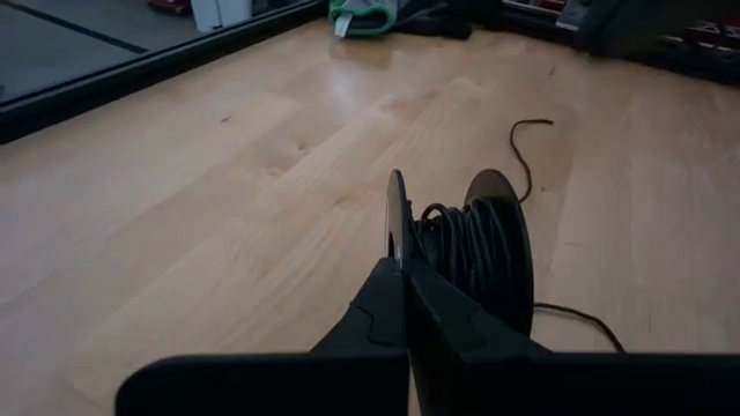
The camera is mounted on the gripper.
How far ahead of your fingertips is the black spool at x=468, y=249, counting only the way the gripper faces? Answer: Around 20 mm to go.
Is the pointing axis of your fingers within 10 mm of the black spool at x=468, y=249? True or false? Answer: false
